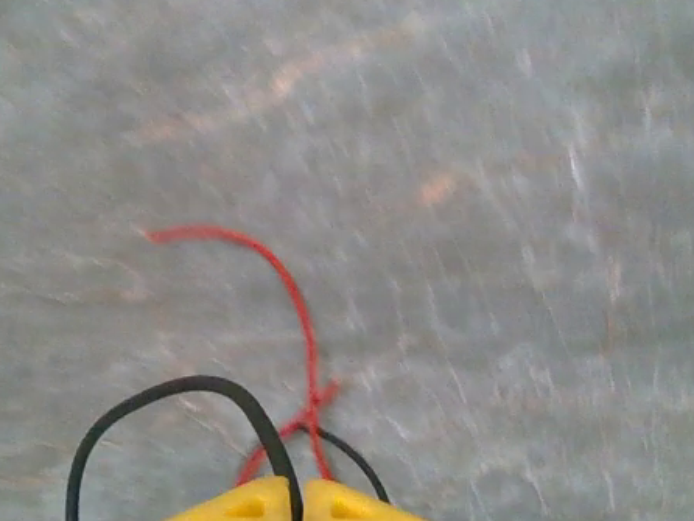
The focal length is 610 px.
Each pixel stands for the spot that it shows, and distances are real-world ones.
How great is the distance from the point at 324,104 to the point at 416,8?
7.3 cm

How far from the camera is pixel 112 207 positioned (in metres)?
0.334

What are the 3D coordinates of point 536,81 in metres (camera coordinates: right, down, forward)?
(0.089, -0.084, 0.296)

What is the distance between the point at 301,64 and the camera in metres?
0.340

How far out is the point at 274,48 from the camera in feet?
1.148

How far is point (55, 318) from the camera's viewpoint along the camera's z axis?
12.32 inches

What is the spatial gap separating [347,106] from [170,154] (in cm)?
10.3

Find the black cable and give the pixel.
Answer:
(196, 378)

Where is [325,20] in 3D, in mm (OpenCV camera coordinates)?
(-12, -135, 348)

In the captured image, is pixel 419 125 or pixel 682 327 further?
pixel 419 125

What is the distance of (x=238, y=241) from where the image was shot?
0.303 m

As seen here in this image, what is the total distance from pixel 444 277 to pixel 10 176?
0.277 meters

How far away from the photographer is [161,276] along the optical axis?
0.306 metres

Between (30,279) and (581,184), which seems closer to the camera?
(581,184)

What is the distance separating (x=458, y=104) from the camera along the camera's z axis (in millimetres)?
302

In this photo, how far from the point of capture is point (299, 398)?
26.2cm

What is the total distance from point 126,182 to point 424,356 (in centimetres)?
19.6

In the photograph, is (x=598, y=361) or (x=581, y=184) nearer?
(x=598, y=361)
